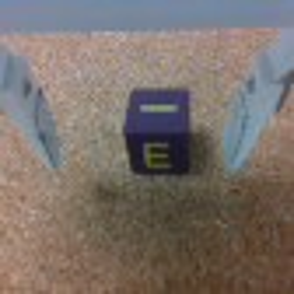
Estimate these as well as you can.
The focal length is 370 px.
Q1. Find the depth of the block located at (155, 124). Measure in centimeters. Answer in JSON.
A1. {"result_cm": 19.5}

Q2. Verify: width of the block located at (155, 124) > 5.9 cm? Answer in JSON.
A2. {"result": false}

